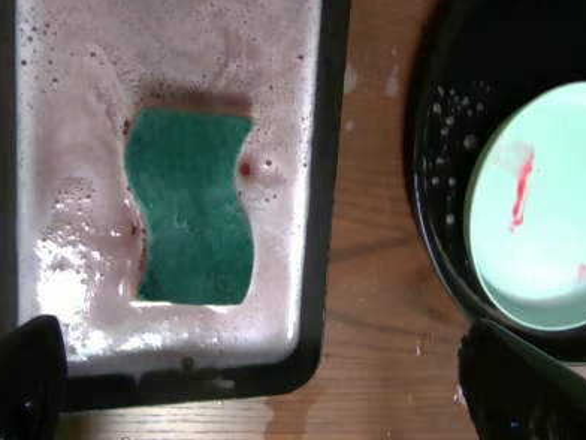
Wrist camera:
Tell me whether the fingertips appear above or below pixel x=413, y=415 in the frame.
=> Above.
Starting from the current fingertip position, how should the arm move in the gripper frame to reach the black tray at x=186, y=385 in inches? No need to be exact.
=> Left 2 in / down 7 in / forward 6 in.
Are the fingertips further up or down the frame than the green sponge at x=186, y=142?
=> Down.
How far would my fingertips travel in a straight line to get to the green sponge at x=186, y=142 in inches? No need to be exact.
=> 8 in.
